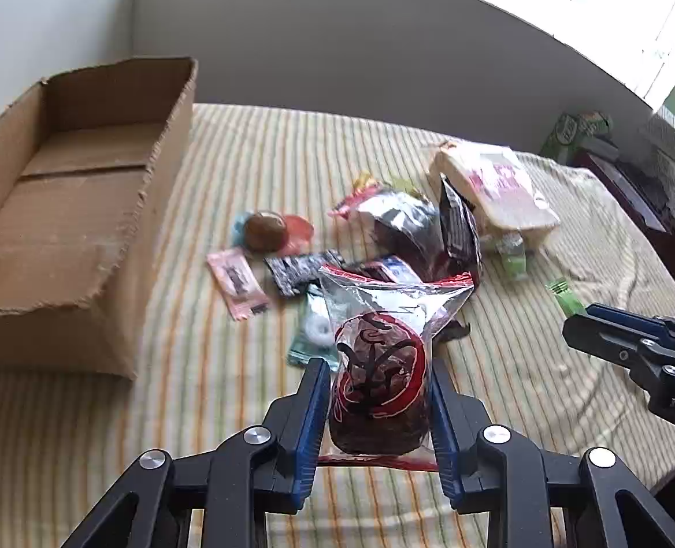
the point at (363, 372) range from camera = 9.1 centimetres
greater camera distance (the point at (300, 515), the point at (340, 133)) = the point at (340, 133)
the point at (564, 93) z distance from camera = 72.0 centimetres
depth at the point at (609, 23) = 105.5 centimetres
